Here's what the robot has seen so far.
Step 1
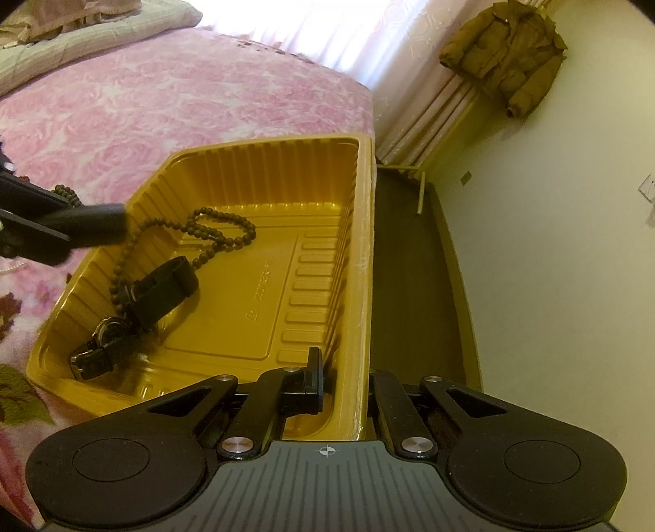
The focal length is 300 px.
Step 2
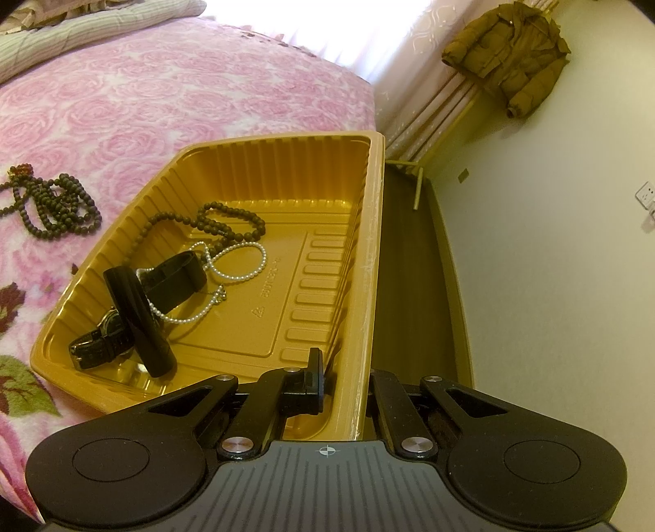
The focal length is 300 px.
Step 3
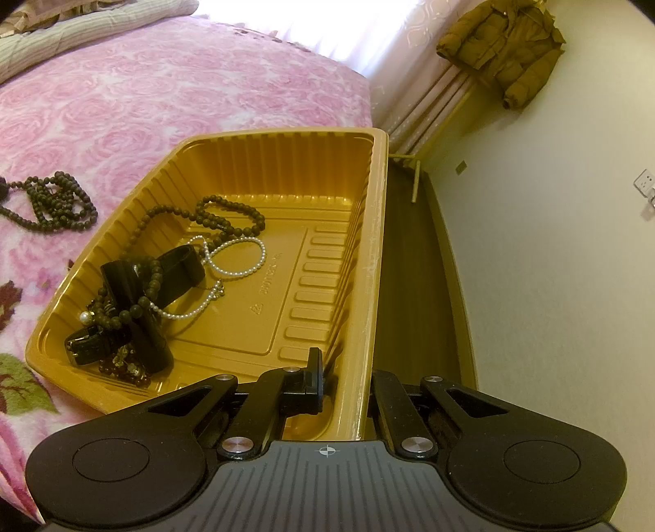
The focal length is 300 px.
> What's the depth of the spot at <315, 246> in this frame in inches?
It's roughly 9.4 inches from the lens.
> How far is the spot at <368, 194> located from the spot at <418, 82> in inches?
Around 70.7 inches.
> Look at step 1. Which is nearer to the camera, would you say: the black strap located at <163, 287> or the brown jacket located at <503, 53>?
The black strap.
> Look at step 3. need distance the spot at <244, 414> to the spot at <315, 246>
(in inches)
approx 7.2 inches
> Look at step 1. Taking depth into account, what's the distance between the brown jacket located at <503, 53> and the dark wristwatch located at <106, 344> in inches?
Looks like 72.8 inches.
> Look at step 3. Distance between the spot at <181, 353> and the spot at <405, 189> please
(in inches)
72.5 inches
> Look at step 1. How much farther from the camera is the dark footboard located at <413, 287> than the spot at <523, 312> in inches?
14.3 inches, approximately.
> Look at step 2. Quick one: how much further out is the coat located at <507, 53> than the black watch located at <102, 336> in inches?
The gap is 34.8 inches.
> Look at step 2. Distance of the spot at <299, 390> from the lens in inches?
Estimated at 3.5 inches.
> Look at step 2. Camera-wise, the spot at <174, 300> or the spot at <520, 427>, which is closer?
It's the spot at <520, 427>.
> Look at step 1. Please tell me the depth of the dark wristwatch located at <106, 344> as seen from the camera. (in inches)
Approximately 5.9 inches.
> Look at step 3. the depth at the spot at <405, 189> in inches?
It's about 71.2 inches away.
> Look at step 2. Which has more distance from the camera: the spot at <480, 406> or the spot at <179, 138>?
That would be the spot at <179, 138>.
